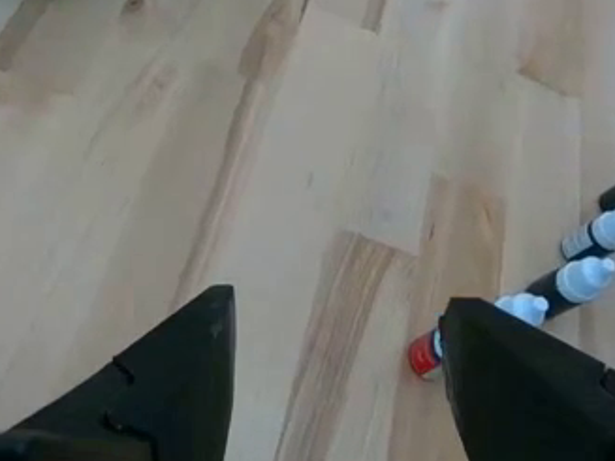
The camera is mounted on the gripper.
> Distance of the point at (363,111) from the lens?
316 mm
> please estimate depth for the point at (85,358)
228 mm
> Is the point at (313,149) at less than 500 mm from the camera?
yes
